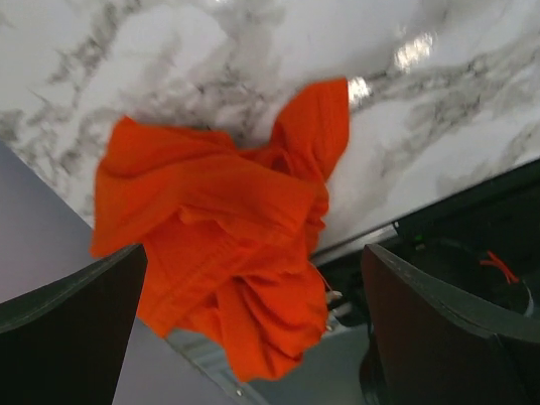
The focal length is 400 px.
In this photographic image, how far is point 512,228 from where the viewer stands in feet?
0.927

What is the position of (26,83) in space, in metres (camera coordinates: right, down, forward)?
(-0.183, -0.090, 0.293)

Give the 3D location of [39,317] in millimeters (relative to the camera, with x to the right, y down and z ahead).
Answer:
(-48, 24, 81)

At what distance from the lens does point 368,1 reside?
22.4cm

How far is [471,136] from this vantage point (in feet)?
0.836

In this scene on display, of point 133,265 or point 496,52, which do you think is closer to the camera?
point 133,265

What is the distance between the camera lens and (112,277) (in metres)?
0.119

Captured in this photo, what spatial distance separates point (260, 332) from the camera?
0.261 m

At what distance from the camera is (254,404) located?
472 millimetres

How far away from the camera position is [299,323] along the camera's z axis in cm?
26.7

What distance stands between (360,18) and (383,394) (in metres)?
0.210

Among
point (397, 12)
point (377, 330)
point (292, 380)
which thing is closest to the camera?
point (377, 330)

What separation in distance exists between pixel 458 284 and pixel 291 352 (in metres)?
0.119

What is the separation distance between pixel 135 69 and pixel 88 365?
0.220m

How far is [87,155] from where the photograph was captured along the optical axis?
31.9 cm

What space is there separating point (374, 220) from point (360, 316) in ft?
0.342

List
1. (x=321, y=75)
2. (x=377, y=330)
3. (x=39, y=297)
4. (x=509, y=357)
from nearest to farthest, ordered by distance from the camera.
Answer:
1. (x=509, y=357)
2. (x=39, y=297)
3. (x=377, y=330)
4. (x=321, y=75)

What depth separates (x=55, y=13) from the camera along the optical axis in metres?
0.260

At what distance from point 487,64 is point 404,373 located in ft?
0.660

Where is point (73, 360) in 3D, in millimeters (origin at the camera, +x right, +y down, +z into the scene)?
(-48, 39, 95)

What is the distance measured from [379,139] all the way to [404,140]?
0.017m

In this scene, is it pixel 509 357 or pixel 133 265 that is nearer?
pixel 509 357

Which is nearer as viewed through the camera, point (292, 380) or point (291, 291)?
point (291, 291)
